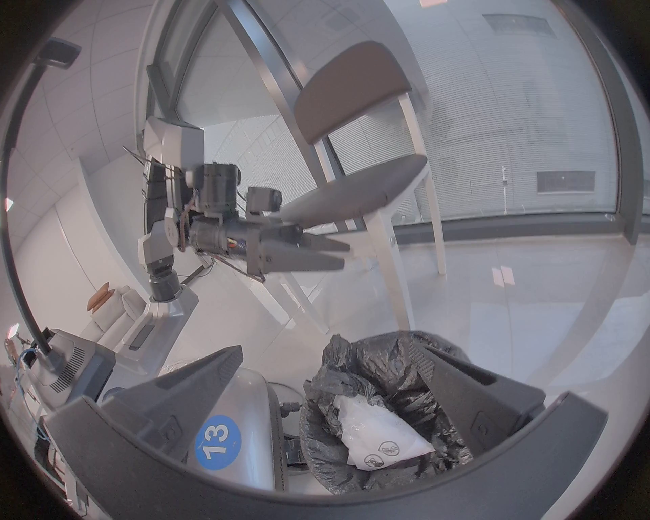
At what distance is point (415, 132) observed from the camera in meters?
0.347

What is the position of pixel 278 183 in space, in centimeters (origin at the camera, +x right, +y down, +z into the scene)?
(-29.4, -50.4, 107.0)

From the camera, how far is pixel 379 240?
0.217 metres

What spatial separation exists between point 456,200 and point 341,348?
77.9 cm

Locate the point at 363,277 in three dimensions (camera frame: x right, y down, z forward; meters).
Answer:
(0.185, 0.077, 0.797)

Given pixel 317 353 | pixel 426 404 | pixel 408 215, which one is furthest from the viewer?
pixel 408 215

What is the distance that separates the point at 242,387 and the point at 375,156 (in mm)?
918

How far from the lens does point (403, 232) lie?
2.643ft

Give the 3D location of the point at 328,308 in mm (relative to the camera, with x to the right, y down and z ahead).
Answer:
(22, 203, 725)

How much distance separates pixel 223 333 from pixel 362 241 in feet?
3.372

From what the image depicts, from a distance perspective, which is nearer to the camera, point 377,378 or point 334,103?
point 377,378

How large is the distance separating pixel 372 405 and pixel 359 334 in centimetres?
36.1

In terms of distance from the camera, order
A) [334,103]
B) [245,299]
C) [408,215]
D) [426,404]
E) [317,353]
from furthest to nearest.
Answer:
1. [245,299]
2. [408,215]
3. [317,353]
4. [334,103]
5. [426,404]

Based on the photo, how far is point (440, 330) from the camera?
42.1cm

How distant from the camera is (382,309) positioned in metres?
0.598

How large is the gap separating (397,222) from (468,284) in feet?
1.578

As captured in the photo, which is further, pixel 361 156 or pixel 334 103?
pixel 361 156

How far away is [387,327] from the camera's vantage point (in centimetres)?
52.6

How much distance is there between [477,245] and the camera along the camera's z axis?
57.9cm

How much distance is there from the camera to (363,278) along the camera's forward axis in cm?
78.6

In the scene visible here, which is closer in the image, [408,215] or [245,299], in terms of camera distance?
[408,215]

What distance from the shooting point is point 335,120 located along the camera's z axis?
1.396 feet

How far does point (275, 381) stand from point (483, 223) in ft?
3.332
